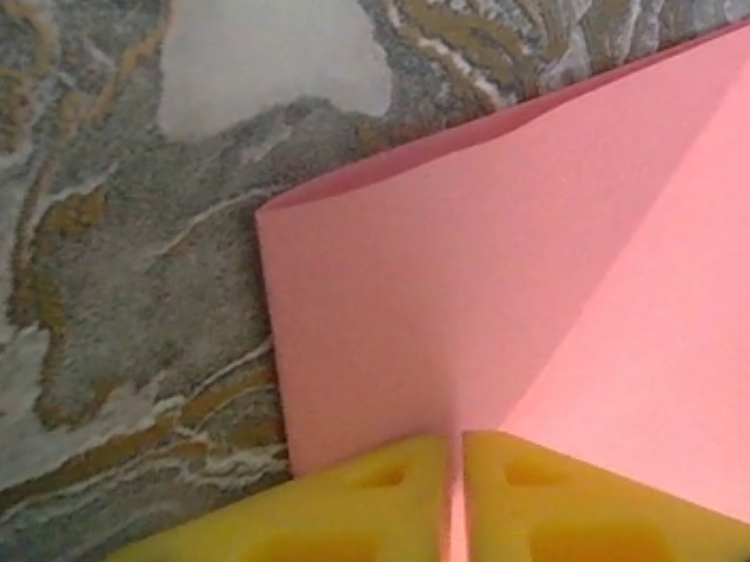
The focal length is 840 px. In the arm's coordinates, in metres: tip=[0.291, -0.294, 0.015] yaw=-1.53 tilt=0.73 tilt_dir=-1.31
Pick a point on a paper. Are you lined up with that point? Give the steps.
Paper: at (597, 268)
Spot straight below the gripper: (440, 471)
Error right in the image ≈ 0.025 m
Error up in the image ≈ 0.018 m
Image right, in the arm's axes = (cos(yaw), sin(yaw)) = (cos(-1.53), sin(-1.53)) = (0.041, -0.999)
Image up, in the arm's axes = (-sin(yaw), cos(yaw)) = (0.999, 0.041)
Move = error right × image right + error up × image up = 0.025 × (0.041, -0.999) + 0.018 × (0.999, 0.041) = (0.019, -0.024) m
Target = tip + move = (0.291, -0.294) + (0.019, -0.024) = (0.310, -0.318) m
Distance to move = √(0.019² + (-0.024)²) = 0.031 m
Lined up (within 0.02 m)? 0.031 ≥ 0.02, so no
